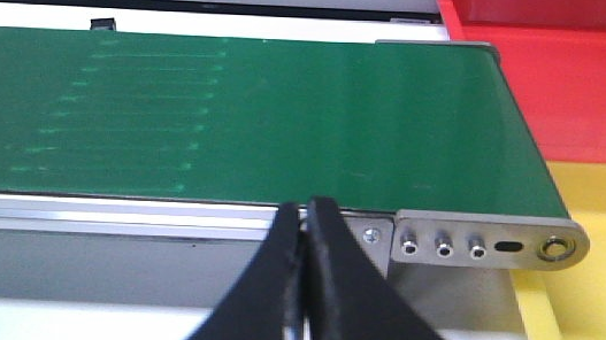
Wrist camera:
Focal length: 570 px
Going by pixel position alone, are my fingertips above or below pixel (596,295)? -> Above.
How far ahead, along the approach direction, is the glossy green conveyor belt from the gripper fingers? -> 0.168 meters.
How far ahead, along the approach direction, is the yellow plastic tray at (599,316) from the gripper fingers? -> 0.126 meters.
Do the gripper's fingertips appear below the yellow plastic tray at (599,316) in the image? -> No.
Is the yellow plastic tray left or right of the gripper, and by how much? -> Right by 0.141 meters.
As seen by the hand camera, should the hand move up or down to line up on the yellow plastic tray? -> Down.
